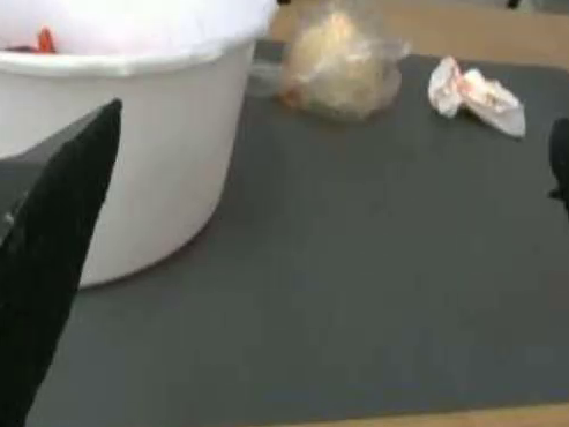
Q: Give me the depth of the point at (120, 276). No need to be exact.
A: About 27 cm.
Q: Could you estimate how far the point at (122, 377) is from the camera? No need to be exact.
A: About 23 cm.
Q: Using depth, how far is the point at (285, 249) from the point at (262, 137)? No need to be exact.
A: About 11 cm.
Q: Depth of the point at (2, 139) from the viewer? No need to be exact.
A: About 21 cm.
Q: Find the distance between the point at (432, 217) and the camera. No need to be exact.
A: About 36 cm.
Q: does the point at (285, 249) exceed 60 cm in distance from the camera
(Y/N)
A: N.
